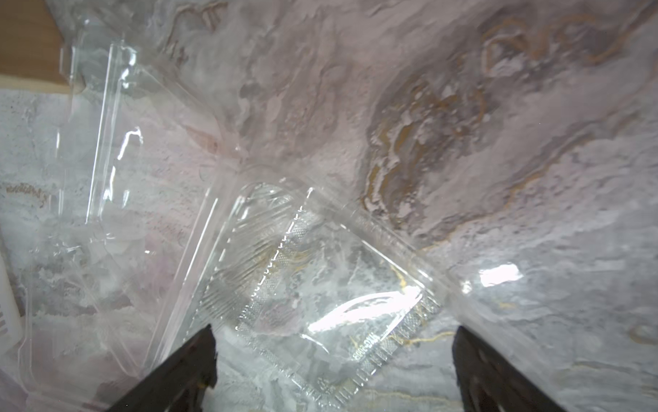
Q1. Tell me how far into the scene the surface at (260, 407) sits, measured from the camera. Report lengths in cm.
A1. Measured from the camera, the surface at (260, 407) is 21.1 cm away.

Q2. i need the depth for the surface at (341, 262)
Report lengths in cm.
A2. The surface at (341, 262) lies at roughly 15.2 cm from the camera.

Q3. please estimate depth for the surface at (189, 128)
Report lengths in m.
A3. In this image, the depth of the surface at (189, 128) is roughly 0.160 m.

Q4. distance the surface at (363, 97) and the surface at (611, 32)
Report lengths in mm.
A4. The Euclidean distance from the surface at (363, 97) to the surface at (611, 32) measures 96 mm.

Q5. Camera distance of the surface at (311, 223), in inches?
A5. The z-distance from the camera to the surface at (311, 223) is 5.9 in.

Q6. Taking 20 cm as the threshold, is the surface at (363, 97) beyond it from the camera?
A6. no

